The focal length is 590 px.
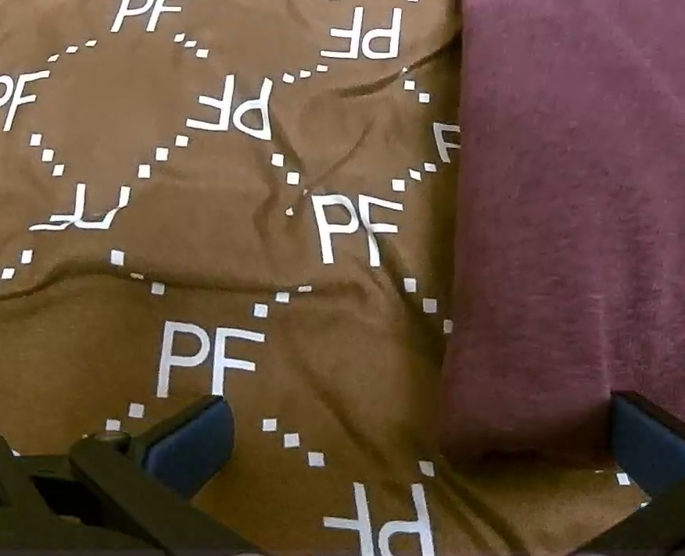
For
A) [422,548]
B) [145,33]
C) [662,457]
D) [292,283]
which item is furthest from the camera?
[145,33]

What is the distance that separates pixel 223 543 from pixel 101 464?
1.22 inches

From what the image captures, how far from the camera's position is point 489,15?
0.692ft

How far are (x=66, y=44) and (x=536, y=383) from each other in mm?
223

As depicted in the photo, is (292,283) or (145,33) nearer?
(292,283)

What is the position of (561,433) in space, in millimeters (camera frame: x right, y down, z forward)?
(56, 41, 139)

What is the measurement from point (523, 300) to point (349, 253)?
61 millimetres

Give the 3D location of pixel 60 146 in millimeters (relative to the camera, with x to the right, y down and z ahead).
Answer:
(-107, -48, 195)

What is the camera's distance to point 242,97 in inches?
8.33

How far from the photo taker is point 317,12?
9.14 inches

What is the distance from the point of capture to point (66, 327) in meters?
0.170

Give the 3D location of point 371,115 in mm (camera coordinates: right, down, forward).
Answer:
(11, -63, 219)

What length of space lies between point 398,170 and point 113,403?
126 mm

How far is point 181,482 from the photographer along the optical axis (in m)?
0.114

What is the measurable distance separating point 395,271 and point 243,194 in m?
0.058

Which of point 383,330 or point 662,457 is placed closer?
point 662,457

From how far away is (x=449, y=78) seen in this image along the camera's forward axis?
232mm

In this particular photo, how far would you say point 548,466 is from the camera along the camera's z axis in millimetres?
150

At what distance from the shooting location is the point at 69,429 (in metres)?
0.154

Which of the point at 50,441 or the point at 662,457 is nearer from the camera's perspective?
the point at 662,457

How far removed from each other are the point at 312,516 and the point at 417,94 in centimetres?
16.6

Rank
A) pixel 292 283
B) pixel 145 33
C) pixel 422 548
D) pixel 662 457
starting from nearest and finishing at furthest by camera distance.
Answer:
pixel 662 457
pixel 422 548
pixel 292 283
pixel 145 33

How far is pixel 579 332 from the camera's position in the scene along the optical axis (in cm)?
14.9
